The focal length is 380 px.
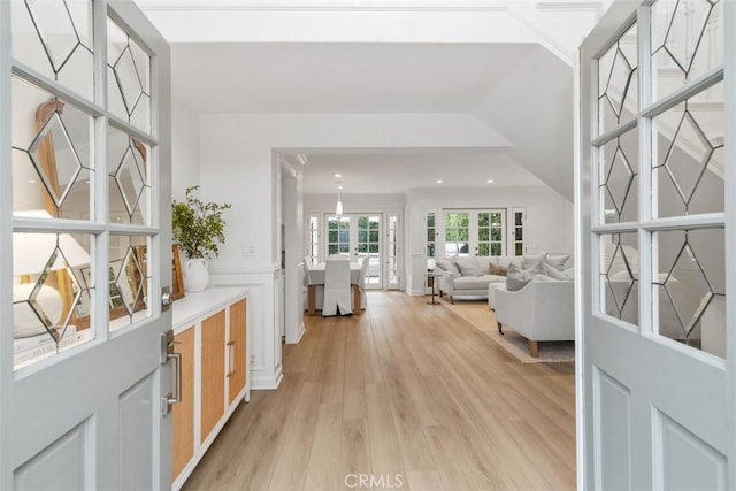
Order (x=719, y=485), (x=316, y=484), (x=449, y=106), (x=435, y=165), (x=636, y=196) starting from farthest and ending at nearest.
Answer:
(x=435, y=165), (x=449, y=106), (x=316, y=484), (x=636, y=196), (x=719, y=485)

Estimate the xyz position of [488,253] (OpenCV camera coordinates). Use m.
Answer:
(2.79, 0.19, 8.86)

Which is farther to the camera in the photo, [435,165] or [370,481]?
[435,165]

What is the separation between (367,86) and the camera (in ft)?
8.23

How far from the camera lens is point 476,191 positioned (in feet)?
28.9

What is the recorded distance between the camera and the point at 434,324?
5.50 m

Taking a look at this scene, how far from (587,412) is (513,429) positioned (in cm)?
124

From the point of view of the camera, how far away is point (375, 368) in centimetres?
357

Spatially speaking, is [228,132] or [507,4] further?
[228,132]

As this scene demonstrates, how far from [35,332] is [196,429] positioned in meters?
1.34

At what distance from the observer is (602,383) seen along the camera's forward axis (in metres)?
1.21

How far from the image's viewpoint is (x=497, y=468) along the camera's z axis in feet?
6.50

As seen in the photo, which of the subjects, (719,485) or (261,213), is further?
(261,213)

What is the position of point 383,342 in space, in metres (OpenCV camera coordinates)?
(0.18, 1.15, 4.54)

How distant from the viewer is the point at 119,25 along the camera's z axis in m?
1.00

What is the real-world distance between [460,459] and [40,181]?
2.16 metres

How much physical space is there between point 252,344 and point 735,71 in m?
3.11

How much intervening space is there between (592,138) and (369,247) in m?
8.33

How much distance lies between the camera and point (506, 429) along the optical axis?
2.38m

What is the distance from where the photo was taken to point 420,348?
166 inches

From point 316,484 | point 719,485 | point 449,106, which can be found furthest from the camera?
point 449,106

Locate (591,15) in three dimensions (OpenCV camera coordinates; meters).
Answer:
(1.05, -1.08, 1.79)

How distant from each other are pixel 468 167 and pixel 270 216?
164 inches
